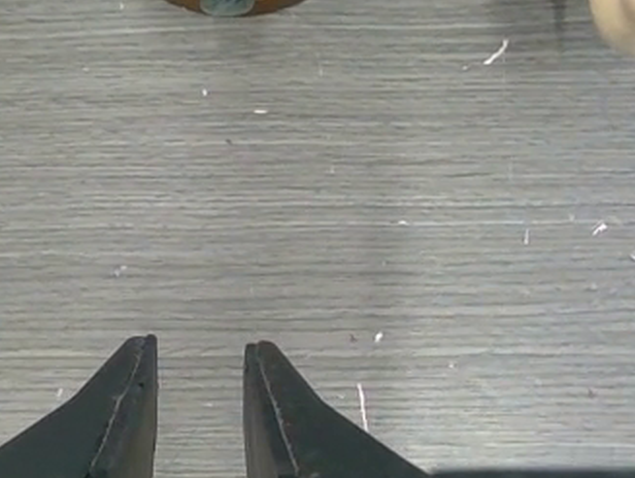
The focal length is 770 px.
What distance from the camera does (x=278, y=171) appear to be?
0.28 m

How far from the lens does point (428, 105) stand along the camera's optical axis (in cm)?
28.5

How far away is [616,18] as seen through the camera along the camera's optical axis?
24.4 centimetres

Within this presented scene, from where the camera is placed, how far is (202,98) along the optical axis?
27.8 centimetres

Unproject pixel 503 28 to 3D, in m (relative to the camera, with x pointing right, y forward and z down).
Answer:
(0.067, 0.292, -0.076)

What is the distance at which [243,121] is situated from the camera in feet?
0.91

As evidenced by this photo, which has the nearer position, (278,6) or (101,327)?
(101,327)

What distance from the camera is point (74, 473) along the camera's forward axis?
0.08m

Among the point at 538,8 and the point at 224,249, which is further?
the point at 538,8

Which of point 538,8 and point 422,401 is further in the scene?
point 538,8

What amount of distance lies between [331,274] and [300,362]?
32 mm

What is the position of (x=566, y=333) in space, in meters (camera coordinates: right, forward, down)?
(0.084, 0.276, 0.033)

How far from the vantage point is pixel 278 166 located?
0.907ft

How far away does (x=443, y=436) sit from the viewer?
0.27 meters

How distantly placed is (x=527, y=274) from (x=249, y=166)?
0.10 meters

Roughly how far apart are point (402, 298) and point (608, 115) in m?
0.10

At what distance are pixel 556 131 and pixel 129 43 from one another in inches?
6.22

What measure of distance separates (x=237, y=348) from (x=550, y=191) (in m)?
0.12

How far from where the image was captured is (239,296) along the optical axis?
0.878ft

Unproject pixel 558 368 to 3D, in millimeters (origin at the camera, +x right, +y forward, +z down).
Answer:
(81, 273, 45)

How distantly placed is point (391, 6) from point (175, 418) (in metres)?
0.17
